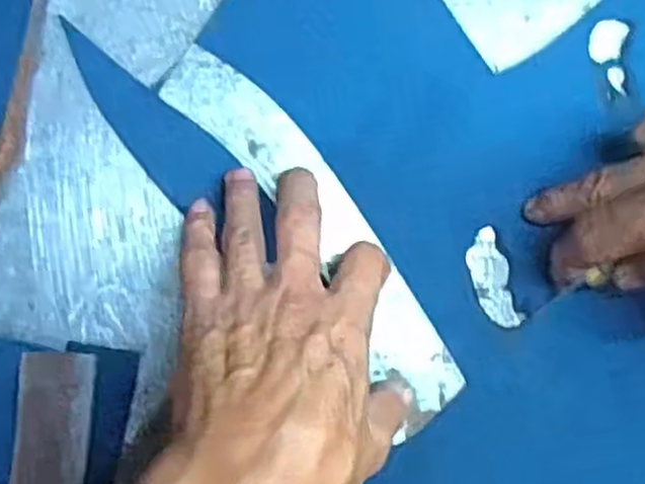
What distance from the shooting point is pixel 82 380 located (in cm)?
37.2

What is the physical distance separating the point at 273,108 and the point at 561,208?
14.5 cm

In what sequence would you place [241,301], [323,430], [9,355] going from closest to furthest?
[323,430], [241,301], [9,355]

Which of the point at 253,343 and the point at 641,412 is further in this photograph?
the point at 641,412

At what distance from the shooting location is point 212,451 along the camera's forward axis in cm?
26.6

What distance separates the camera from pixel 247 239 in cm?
33.6

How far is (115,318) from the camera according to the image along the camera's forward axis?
1.235ft

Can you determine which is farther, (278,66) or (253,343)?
(278,66)

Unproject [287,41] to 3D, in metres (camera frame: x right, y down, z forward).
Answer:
(-0.017, -0.099, 0.383)

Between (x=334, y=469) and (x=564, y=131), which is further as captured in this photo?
(x=564, y=131)

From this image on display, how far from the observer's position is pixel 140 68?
37.6 cm

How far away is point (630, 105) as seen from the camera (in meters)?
0.387

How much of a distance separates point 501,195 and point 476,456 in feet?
0.425

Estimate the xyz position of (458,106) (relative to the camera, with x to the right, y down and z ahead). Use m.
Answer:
(0.067, -0.067, 0.384)

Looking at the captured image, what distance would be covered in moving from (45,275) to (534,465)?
0.257 m

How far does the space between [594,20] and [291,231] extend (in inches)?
7.61

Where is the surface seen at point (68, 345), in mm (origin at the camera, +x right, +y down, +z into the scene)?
(-121, 50, 372)

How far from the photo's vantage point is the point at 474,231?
38.5cm

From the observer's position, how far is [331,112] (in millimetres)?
382

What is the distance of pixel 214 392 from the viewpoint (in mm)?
284

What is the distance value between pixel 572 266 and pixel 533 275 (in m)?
0.041

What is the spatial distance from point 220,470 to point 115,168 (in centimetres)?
17.5

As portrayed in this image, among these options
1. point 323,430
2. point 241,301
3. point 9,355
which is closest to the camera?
point 323,430
